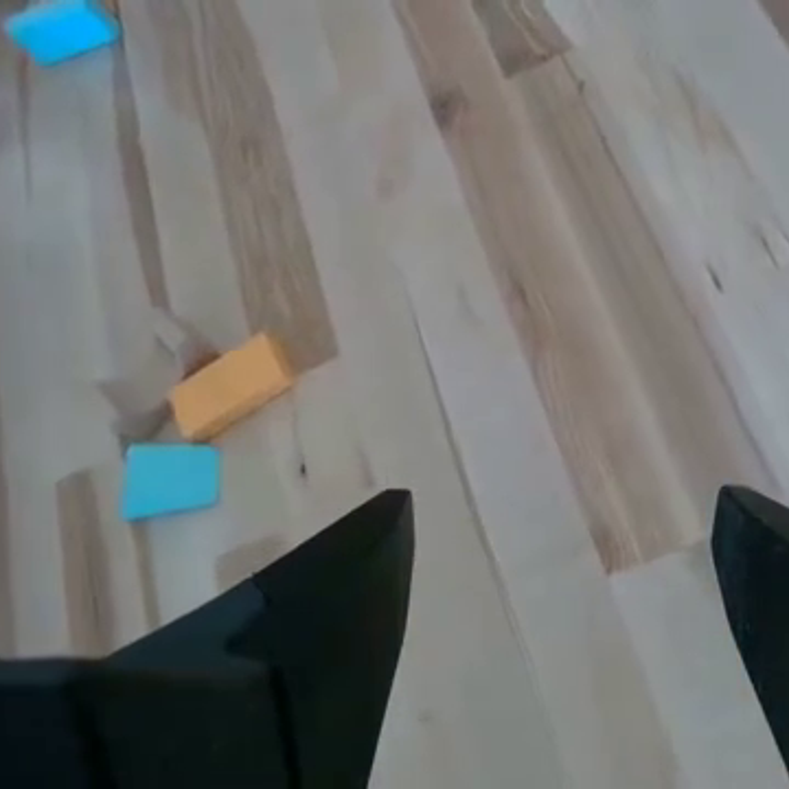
After a vertical cut through the gripper's center, which piece, left or right, should I keep to get rid of the orange block at 244,380?
A) left
B) right
B
Suppose the planner mirrors the frame horizontally. Which side, left or right, holds the orange block at 244,380?
A) right
B) left
A
